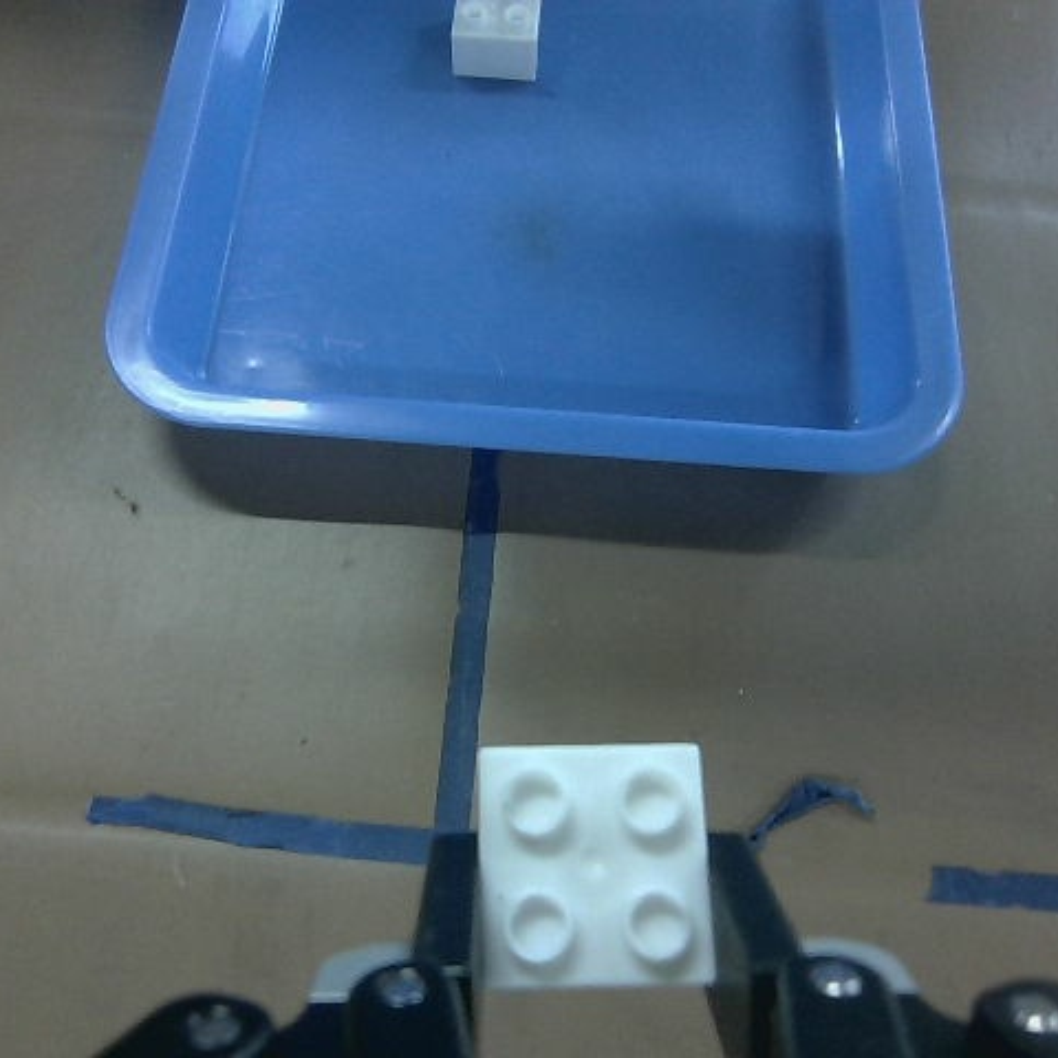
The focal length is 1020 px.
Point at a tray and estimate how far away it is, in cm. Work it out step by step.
Position in the image: (532, 419)
Edge pixels: (128, 235), (944, 235)
Size in the image = 944 - 128 = 816 px
Actual size ≈ 26.2 cm
Distance from the camera = focal length × actual size / size in the image = 1020 × 26.2 / 816 = 32.8 cm
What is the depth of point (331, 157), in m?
0.373
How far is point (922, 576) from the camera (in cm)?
32.0
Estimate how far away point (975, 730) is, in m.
0.302
